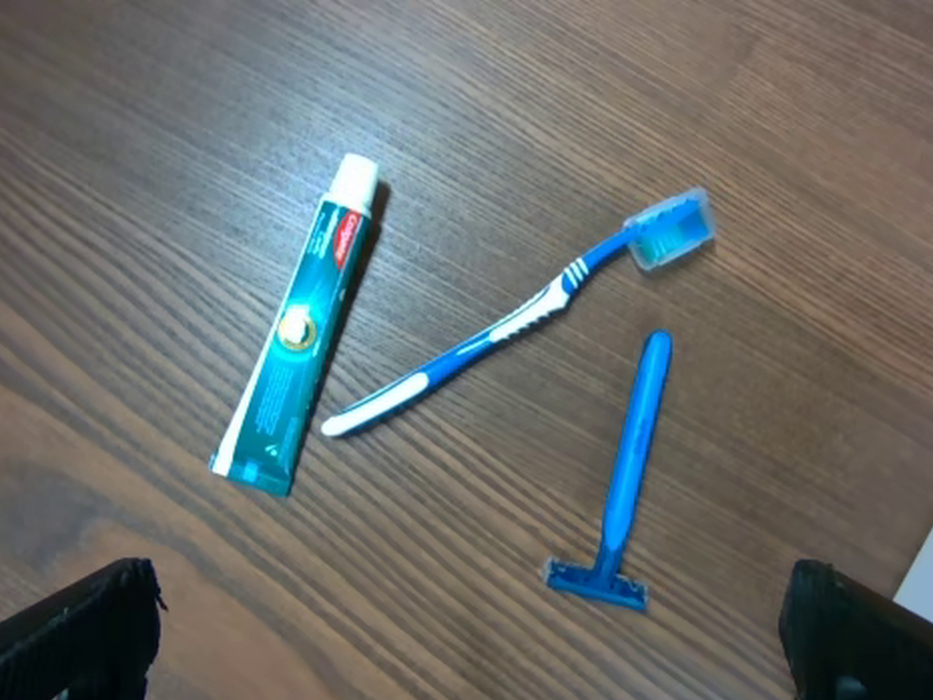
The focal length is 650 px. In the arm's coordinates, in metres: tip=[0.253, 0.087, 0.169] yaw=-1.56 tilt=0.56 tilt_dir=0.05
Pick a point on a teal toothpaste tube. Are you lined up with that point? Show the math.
Teal toothpaste tube: at (299, 329)
Spot straight below the gripper: (480, 485)
Error right in the picture ≈ -0.075 m
Error up in the picture ≈ 0.063 m
Picture right, in the arm's axes = (cos(yaw), sin(yaw)) = (cos(-1.56), sin(-1.56)) = (0.011, -1.000)
Picture up, in the arm's axes = (-sin(yaw), cos(yaw)) = (1.000, 0.011)
Move = error right · picture right + error up · picture up = -0.075 · (0.011, -1.000) + 0.063 · (1.000, 0.011) = (0.062, 0.076) m
Goal = tip + move = (0.253, 0.087) + (0.062, 0.076) = (0.315, 0.163) m
Length of the move = √(0.062² + 0.076²) = 0.098 m
Lined up (within 0.02 m)? 0.098 ≥ 0.02, so no
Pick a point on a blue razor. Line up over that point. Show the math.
Blue razor: at (631, 472)
Spot straight below the gripper: (480, 485)
Error right in the picture ≈ 0.060 m
Error up in the picture ≈ 0.007 m
Picture right, in the arm's axes = (cos(yaw), sin(yaw)) = (cos(-1.56), sin(-1.56)) = (0.011, -1.000)
Picture up, in the arm's axes = (-sin(yaw), cos(yaw)) = (1.000, 0.011)
Move = error right · picture right + error up · picture up = 0.060 · (0.011, -1.000) + 0.007 · (1.000, 0.011) = (0.008, -0.060) m
Goal = tip + move = (0.253, 0.087) + (0.008, -0.060) = (0.261, 0.027) m
Length of the move = √(0.008² + (-0.060)²) = 0.061 m
Lined up already (within 0.02 m)? 0.061 ≥ 0.02, so no
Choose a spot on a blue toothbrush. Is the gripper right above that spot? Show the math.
Blue toothbrush: at (514, 319)
Spot straight below the gripper: (480, 485)
Error right in the picture ≈ 0.013 m
Error up in the picture ≈ 0.069 m
Picture right, in the arm's axes = (cos(yaw), sin(yaw)) = (cos(-1.56), sin(-1.56)) = (0.011, -1.000)
Picture up, in the arm's axes = (-sin(yaw), cos(yaw)) = (1.000, 0.011)
Move = error right · picture right + error up · picture up = 0.013 · (0.011, -1.000) + 0.069 · (1.000, 0.011) = (0.069, -0.012) m
Goal = tip + move = (0.253, 0.087) + (0.069, -0.012) = (0.322, 0.075) m
Length of the move = √(0.069² + (-0.012)²) = 0.070 m
Lined up (within 0.02 m)? 0.070 ≥ 0.02, so no
